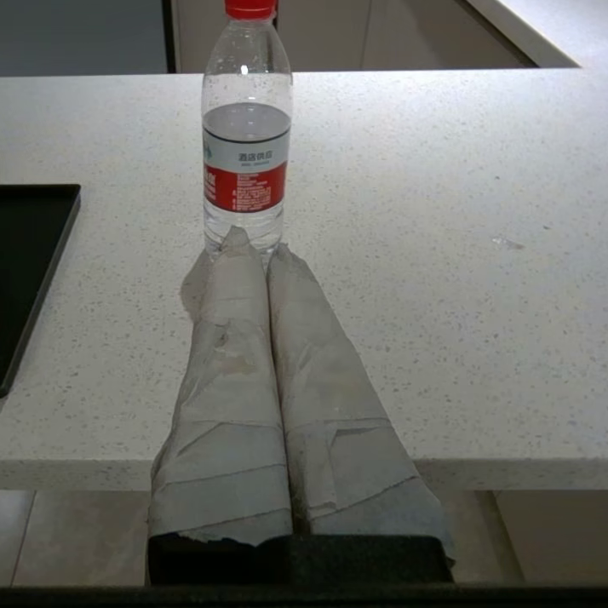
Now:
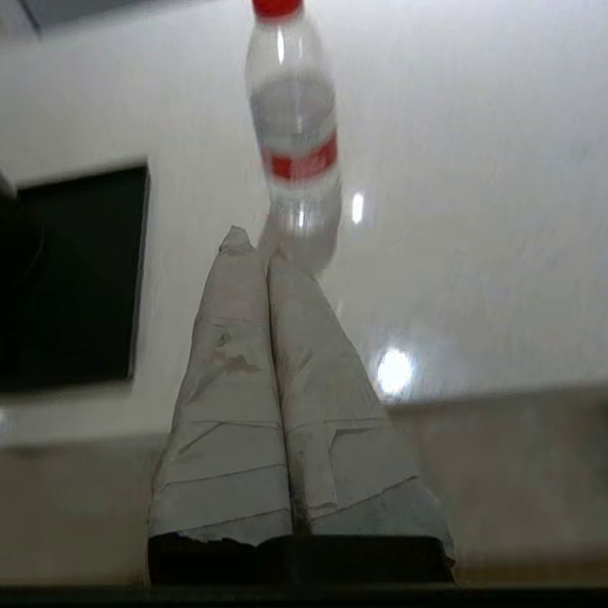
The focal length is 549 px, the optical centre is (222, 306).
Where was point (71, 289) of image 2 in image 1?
out of view
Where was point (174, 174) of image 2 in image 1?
[105, 209]
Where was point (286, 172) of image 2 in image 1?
[229, 200]
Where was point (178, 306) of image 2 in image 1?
[82, 327]
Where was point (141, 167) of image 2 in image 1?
[73, 189]
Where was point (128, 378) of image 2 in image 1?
[0, 394]
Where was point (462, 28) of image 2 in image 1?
[405, 137]
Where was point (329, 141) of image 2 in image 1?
[278, 170]
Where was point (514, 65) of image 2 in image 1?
[452, 171]
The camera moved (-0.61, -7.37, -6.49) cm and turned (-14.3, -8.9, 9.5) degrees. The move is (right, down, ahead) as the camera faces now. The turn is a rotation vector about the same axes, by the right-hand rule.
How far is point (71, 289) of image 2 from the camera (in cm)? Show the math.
In image 1: out of view, so can't triangulate
Depth by eye ~ 50.1 cm
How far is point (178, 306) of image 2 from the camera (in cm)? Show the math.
In image 1: (82, 327)
Lens distortion: small
Corrected for the turn = (82, 327) rotated by (14.3, 8.9, -9.5) degrees = (162, 206)
Disparity in y = 206 - 306 = -100 px
Pixels from centre = 206 - 306 = -100 px
Depth = (focal length * move down - pixels from centre * move ahead) / disparity = (549 * (-7.37) - (-100) * (-6.49)) / (-100) = (-4046.13 - 649) / (-100) = -4695.13 / (-100) = 47.0 cm
